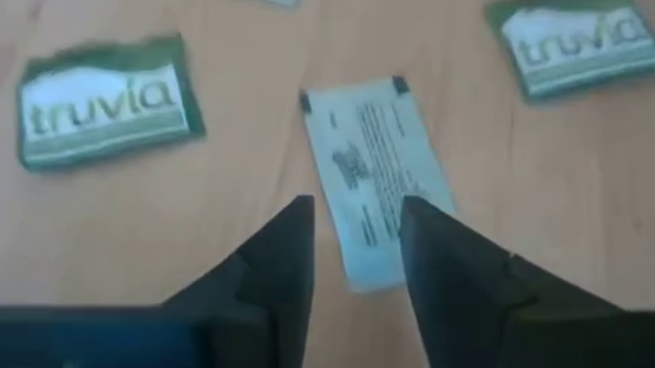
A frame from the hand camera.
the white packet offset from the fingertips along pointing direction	2cm.
